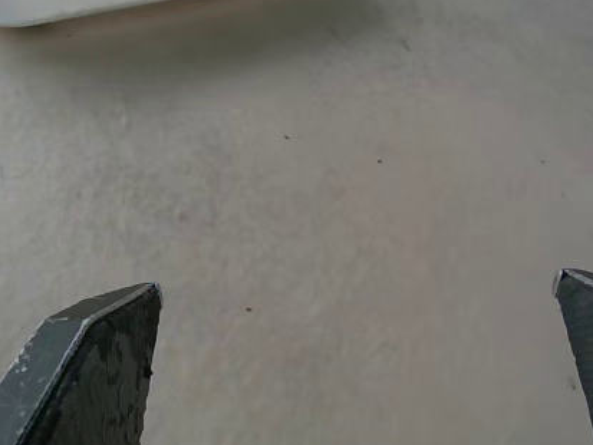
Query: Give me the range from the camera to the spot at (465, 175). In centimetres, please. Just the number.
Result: 23.5
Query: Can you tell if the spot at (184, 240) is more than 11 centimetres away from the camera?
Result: Yes.
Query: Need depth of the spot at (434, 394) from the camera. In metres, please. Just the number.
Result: 0.165
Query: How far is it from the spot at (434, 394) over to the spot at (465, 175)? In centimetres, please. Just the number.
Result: 10.4
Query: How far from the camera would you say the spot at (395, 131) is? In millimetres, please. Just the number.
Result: 237
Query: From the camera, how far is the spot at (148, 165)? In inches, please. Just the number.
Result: 7.2
